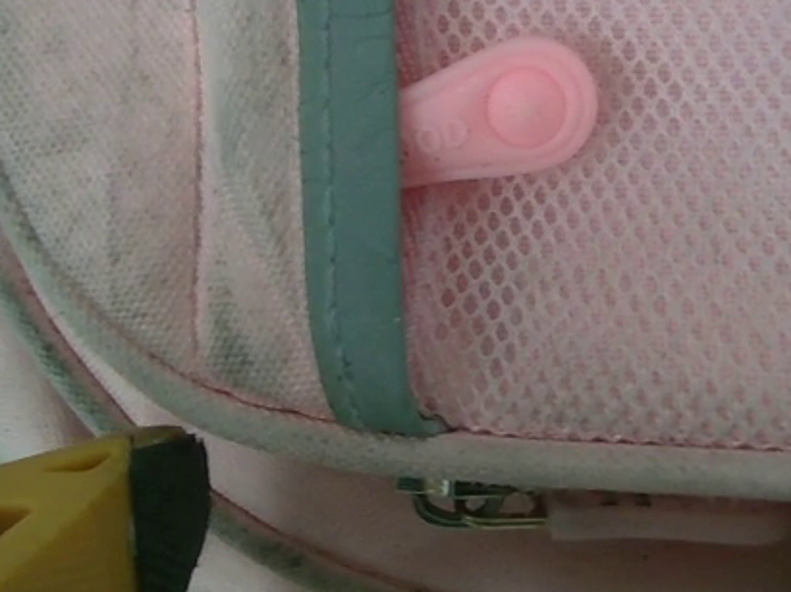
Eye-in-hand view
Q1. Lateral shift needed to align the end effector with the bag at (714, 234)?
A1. right by 2.1 cm

